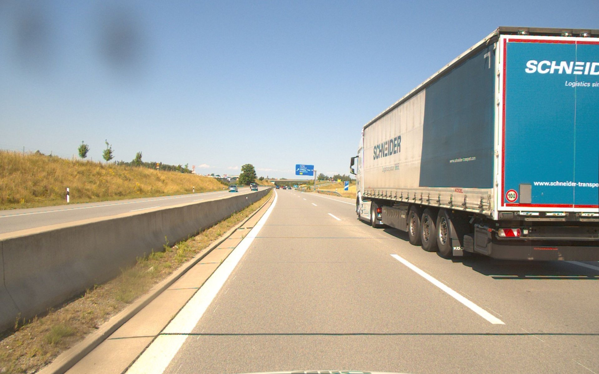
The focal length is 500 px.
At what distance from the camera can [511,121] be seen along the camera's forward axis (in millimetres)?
7615

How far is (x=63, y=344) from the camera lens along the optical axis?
470 centimetres

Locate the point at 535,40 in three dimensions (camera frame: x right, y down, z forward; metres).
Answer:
(3.23, -1.91, 7.05)

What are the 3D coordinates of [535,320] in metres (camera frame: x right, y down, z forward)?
(2.73, 1.53, 5.95)

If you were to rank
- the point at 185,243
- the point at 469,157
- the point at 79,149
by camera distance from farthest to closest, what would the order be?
the point at 79,149, the point at 185,243, the point at 469,157

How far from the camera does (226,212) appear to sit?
22.5 m

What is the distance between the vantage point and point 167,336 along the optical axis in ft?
16.9

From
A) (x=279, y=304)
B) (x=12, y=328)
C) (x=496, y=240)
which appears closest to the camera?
(x=12, y=328)

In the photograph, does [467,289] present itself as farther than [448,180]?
No

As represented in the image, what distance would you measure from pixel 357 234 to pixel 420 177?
393 centimetres

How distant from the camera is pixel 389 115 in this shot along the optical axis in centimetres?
1673

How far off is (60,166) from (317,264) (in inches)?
1828

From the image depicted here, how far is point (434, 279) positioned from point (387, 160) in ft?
28.7

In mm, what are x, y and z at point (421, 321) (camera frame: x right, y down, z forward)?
(1365, 1528, 5865)

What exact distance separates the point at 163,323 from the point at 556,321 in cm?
453

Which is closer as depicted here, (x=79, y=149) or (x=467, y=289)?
(x=467, y=289)

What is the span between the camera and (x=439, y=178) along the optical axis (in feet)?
37.0

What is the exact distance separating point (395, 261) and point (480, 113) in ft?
10.8

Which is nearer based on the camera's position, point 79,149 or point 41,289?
point 41,289

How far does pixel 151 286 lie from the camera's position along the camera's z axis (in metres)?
7.44

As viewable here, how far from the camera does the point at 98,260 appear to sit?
7.53 m

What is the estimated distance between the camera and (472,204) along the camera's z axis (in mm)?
9333

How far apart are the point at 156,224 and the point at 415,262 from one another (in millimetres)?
5611
